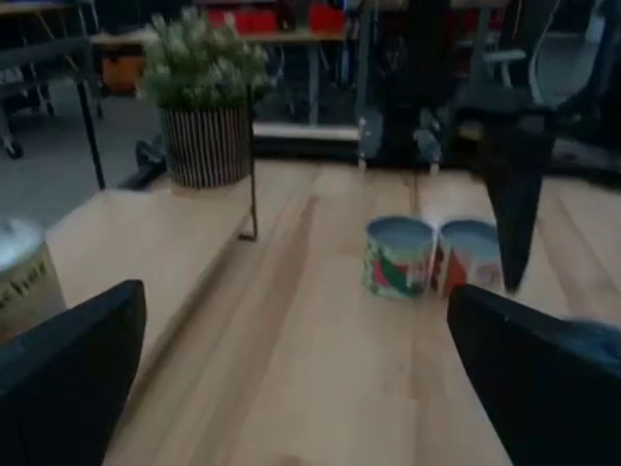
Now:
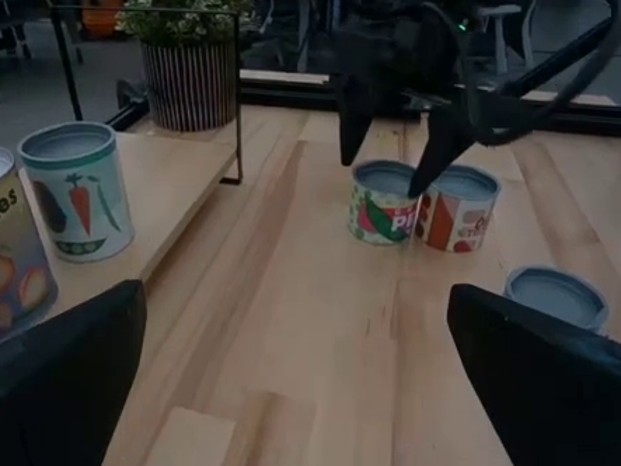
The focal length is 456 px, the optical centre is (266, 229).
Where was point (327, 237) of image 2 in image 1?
[342, 293]
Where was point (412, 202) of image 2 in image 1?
[426, 257]
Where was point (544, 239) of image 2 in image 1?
[561, 290]
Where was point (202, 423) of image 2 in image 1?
out of view
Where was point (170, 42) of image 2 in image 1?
[187, 107]
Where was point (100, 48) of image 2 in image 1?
[119, 102]
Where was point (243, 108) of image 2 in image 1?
[257, 163]
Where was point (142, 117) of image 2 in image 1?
[160, 174]
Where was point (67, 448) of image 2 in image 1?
on the gripper
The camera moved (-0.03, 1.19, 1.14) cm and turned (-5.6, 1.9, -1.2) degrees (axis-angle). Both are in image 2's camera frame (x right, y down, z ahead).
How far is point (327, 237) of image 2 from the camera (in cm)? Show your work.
Match in image 1: (342, 293)
Lens distortion: small
Without the rotation = (342, 293) rotated by (5.6, -1.9, 1.2) degrees = (325, 249)
Shift in y = 249 - 237 = 12 px
Pixels from centre = 249 - 229 = 20 px
Depth = (focal length · move down - pixels from centre · move ahead) / shift = (456 · 1.19 - 20 · 1.14) / 12 = (542.64 - 22.8) / 12 = 519.84 / 12 = 43.3 cm
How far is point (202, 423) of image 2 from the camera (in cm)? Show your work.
Match in image 1: out of view, so can't triangulate
Depth by eye ≈ 27.9 cm
